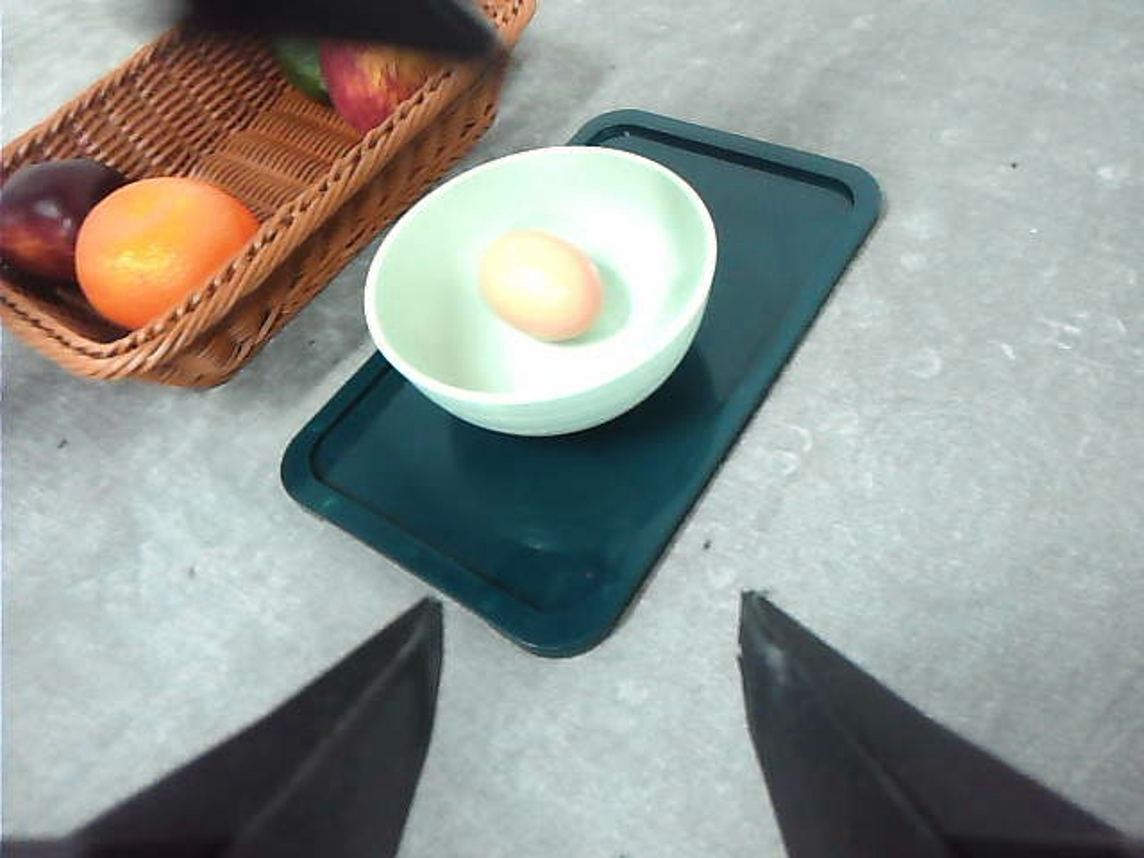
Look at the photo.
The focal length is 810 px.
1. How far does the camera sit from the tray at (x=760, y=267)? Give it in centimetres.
approximately 36.4 centimetres
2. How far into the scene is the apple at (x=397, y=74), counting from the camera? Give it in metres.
approximately 0.392 metres
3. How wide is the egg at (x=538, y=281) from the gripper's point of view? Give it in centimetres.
approximately 5.8 centimetres
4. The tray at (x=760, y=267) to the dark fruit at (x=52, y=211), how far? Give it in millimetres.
approximately 319 millimetres
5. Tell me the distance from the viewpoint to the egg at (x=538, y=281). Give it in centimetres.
approximately 32.8 centimetres
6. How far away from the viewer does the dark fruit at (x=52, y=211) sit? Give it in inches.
approximately 14.4 inches
